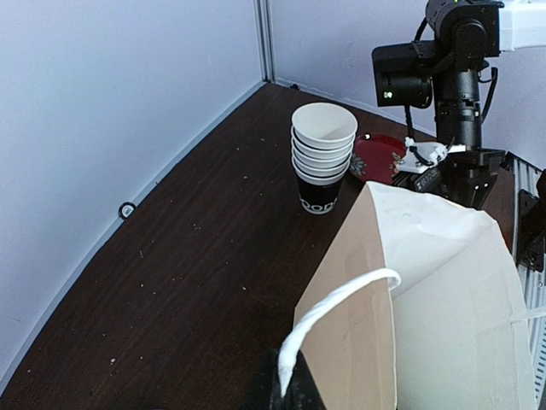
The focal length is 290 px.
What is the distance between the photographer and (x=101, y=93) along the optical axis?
0.398 m

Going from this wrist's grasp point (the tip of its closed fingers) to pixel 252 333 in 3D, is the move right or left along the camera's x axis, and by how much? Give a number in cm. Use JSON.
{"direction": "left", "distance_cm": 4.1}

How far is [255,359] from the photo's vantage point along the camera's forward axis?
0.368 meters

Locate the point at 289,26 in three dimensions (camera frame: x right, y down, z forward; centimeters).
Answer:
(2.4, -48.9, 64.5)

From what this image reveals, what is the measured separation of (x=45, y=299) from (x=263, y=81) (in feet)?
2.579

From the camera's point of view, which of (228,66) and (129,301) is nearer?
(129,301)

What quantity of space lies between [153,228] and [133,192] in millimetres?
116

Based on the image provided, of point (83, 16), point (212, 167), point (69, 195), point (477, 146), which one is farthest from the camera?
point (212, 167)

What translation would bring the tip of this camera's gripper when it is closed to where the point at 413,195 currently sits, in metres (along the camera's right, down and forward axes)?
(0.083, -0.065, 0.076)

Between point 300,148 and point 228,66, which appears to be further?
point 228,66

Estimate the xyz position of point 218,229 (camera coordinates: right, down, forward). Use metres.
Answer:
(-0.108, 0.027, 0.494)

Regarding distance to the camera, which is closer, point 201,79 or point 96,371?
point 96,371

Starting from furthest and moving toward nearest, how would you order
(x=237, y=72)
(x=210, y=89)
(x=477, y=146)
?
(x=237, y=72)
(x=210, y=89)
(x=477, y=146)

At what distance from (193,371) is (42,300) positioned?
1.138 ft

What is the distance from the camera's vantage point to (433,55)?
0.239m

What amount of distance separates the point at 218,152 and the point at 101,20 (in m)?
0.363

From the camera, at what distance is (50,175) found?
1.213 feet

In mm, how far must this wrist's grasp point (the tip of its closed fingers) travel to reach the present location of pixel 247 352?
319

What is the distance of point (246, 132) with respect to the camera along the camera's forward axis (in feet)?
2.091

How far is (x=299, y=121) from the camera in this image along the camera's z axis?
1.250 ft

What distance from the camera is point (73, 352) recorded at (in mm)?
367

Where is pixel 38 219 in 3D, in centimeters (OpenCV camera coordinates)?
(-41.4, 1.0, 37.2)

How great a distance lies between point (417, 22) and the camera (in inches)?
18.88

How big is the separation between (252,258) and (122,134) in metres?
0.337

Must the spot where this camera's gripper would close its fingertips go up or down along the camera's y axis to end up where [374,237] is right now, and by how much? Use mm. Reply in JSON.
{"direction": "up", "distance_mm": 40}

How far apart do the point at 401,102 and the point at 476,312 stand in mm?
228

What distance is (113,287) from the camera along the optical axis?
1.434 feet
